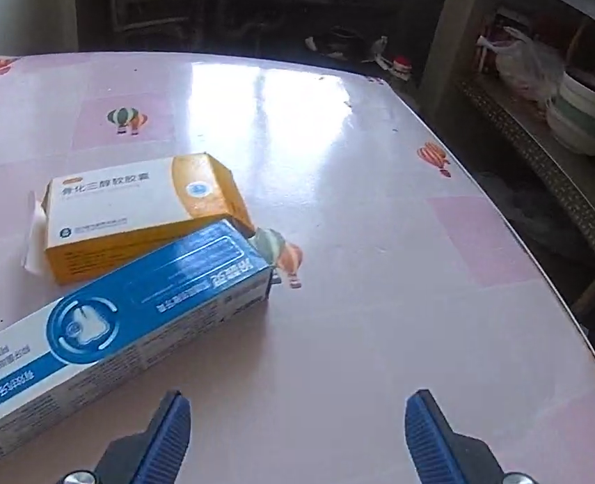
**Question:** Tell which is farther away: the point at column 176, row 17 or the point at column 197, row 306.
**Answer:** the point at column 176, row 17

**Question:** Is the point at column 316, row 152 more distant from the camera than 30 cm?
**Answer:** yes

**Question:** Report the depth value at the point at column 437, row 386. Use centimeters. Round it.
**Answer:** approximately 23 cm

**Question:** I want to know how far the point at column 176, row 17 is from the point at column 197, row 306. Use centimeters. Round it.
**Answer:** approximately 142 cm

